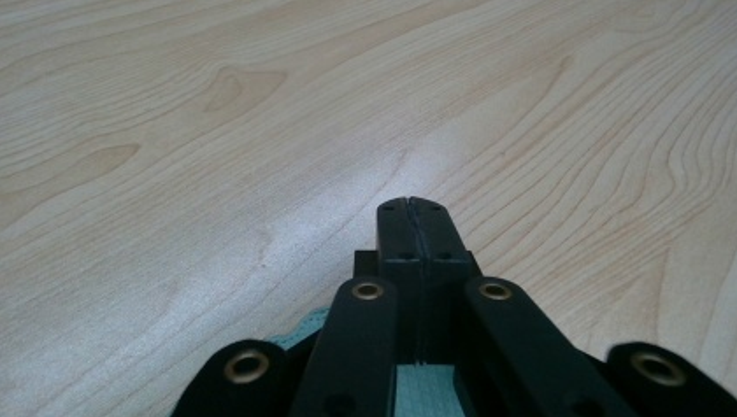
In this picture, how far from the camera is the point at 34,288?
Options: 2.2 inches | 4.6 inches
4.6 inches

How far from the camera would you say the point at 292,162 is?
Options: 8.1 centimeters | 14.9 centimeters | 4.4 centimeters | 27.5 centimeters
14.9 centimeters

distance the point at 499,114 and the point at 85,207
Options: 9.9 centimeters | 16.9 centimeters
16.9 centimeters

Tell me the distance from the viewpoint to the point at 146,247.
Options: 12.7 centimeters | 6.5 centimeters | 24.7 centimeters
12.7 centimeters

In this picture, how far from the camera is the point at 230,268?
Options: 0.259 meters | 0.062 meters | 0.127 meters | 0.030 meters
0.127 meters

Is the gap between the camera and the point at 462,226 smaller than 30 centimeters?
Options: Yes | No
Yes

